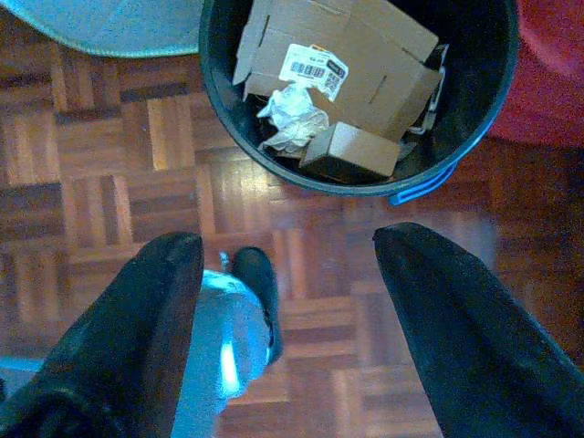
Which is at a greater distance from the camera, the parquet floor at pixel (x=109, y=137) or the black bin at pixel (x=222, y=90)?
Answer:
the parquet floor
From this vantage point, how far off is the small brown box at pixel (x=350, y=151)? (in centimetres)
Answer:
39.1 centimetres
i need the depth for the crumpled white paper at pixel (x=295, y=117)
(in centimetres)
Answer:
46.6 centimetres
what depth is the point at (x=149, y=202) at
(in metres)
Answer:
0.653 metres
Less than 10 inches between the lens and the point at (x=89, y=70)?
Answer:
no
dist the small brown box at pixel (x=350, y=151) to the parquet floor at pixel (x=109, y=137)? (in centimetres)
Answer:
47.2 centimetres
